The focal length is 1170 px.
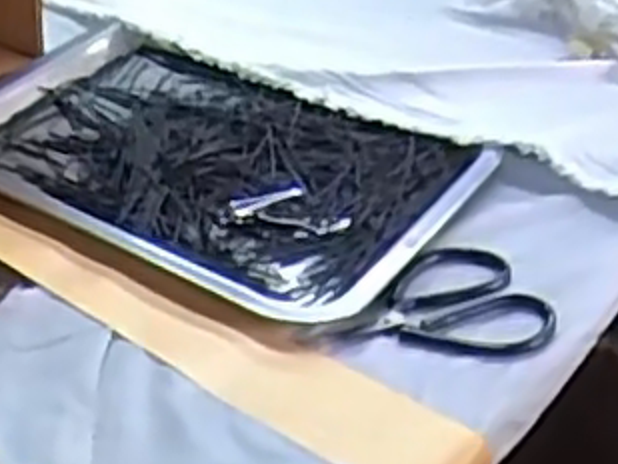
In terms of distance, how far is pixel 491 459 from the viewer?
0.563 m

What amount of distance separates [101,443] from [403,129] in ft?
1.031

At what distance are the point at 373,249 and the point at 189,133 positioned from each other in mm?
142

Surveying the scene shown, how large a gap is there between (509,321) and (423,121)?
175 mm

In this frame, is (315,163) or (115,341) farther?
(315,163)

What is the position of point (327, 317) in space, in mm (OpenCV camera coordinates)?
(9, 43, 601)

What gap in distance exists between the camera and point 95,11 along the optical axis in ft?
2.792

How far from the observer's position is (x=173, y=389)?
561mm

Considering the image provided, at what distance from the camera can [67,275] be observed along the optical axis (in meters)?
0.616

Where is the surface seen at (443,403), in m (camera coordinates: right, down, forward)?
(0.065, 0.083, 0.573)

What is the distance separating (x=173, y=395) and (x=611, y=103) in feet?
1.226

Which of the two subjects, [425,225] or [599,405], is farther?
[599,405]

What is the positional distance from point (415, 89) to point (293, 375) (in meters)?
0.255

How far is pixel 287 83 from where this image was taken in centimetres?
77.9

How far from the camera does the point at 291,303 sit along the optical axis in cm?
61.8

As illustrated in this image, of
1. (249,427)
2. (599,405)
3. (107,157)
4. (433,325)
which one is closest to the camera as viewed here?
(249,427)

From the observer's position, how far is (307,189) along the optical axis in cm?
68.8

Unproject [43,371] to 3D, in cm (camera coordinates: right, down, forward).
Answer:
(-13.0, 6.7, 56.1)

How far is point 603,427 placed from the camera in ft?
2.995

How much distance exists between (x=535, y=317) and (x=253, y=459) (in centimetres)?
18.1

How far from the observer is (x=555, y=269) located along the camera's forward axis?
65.5cm

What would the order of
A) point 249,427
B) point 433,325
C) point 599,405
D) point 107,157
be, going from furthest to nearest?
point 599,405, point 107,157, point 433,325, point 249,427
